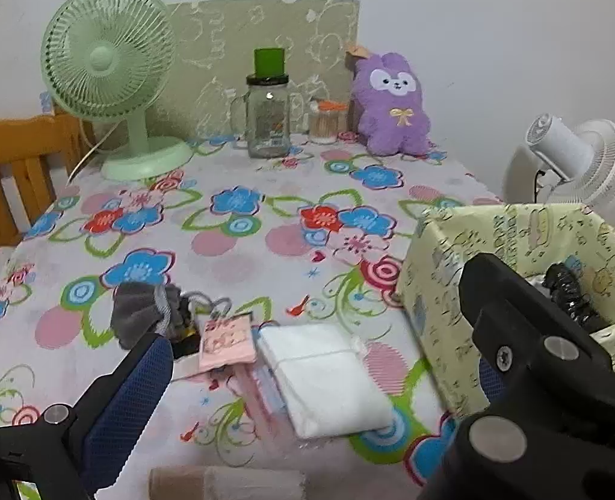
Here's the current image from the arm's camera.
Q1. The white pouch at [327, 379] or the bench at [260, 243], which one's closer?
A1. white pouch

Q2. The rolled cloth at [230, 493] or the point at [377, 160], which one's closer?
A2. rolled cloth at [230, 493]

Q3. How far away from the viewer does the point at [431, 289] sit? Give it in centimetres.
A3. 25.3

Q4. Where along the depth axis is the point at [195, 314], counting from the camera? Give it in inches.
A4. 12.6

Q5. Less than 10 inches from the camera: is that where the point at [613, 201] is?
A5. No.

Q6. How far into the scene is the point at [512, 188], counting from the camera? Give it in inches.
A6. 35.5

